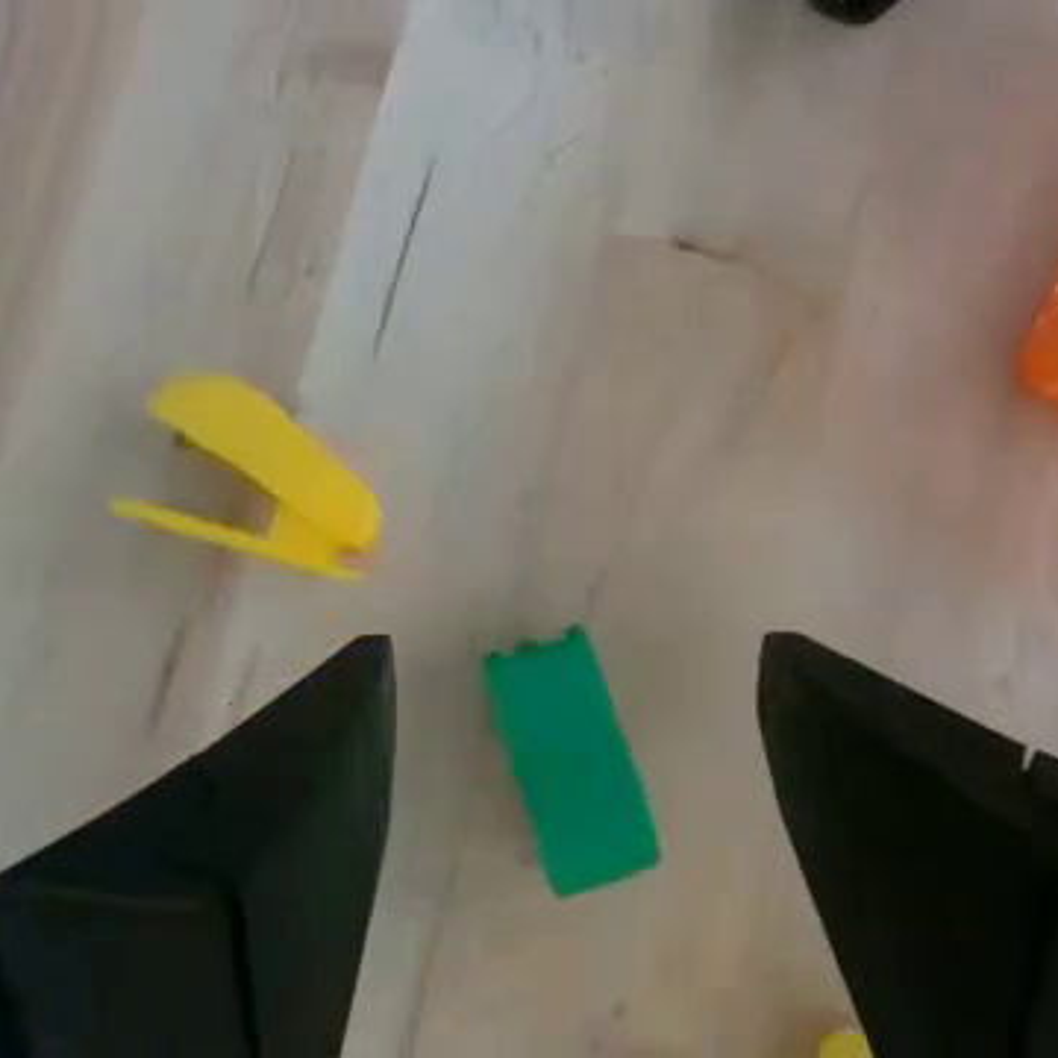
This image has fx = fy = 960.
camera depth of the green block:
6 inches.
